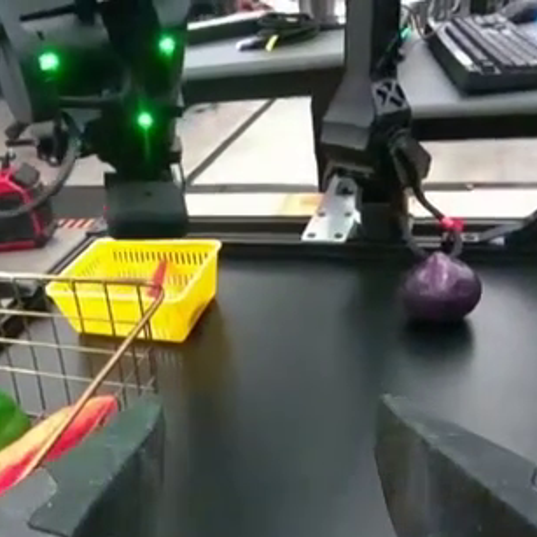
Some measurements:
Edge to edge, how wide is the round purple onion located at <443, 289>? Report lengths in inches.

2.5 inches, roughly.

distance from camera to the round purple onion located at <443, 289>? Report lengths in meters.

Depth: 0.474 meters.

